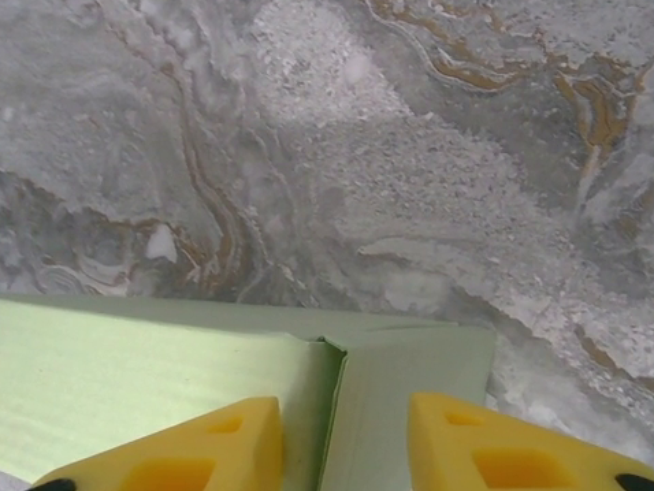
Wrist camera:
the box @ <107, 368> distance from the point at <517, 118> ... 14.6 centimeters
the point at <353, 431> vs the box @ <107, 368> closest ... the point at <353, 431>
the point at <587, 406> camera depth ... 16.1 centimeters
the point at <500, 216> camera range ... 17.9 centimeters
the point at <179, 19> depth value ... 27.2 centimeters
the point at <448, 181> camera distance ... 19.0 centimeters
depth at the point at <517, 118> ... 17.8 centimeters
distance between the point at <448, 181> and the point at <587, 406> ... 8.5 centimeters
